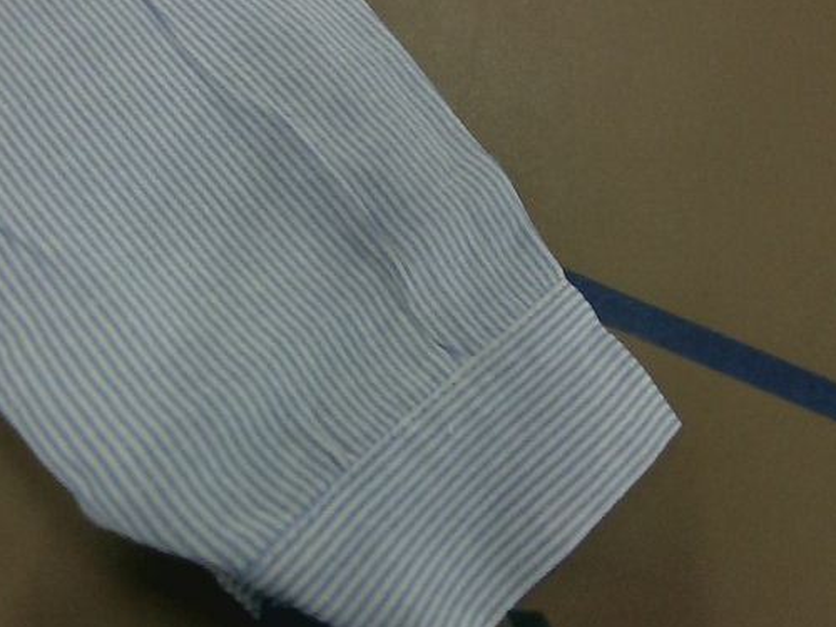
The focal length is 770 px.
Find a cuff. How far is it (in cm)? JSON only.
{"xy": [425, 544], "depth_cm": 15.9}
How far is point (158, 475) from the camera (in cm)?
15.7
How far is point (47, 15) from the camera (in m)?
0.201
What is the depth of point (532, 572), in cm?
16.3
